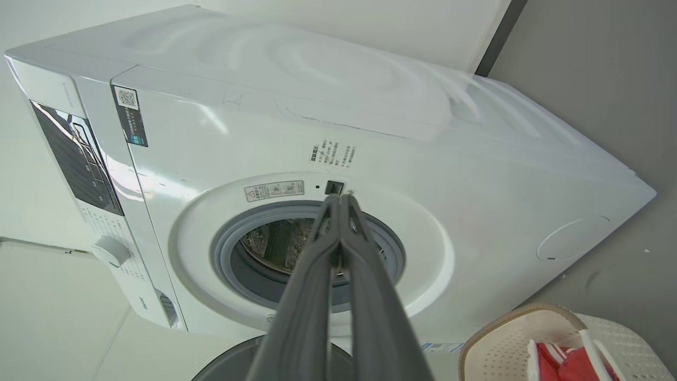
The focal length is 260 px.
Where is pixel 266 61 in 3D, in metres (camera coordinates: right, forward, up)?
(-0.103, 0.379, 0.185)

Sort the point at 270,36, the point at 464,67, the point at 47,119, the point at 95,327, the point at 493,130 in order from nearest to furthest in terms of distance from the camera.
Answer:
the point at 47,119, the point at 493,130, the point at 270,36, the point at 464,67, the point at 95,327

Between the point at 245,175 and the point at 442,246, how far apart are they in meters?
0.33

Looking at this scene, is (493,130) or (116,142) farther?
(493,130)

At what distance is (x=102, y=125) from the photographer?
0.27 metres

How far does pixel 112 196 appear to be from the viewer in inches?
13.32

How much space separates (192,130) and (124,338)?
1.03 meters

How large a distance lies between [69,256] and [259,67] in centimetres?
135.8

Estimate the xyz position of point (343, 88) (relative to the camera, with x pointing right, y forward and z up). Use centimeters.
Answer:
(1.0, 36.1, 13.8)

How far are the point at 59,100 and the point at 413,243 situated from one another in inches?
18.99

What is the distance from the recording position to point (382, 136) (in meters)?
0.28

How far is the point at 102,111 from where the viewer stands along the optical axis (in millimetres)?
260

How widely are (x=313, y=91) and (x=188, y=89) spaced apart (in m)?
0.14

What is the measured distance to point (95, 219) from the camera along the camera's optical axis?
1.240 feet

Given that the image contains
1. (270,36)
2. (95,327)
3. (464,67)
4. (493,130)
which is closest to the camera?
(493,130)

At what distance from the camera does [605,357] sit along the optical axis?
286mm

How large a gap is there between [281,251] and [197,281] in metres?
0.26

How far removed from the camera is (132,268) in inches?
17.45

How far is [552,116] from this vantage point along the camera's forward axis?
0.55 metres

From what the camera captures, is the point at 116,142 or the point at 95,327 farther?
the point at 95,327

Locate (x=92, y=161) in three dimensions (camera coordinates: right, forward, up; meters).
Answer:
(-0.296, 0.305, 0.031)

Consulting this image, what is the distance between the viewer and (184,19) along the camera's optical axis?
1.534ft

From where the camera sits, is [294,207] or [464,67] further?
[464,67]
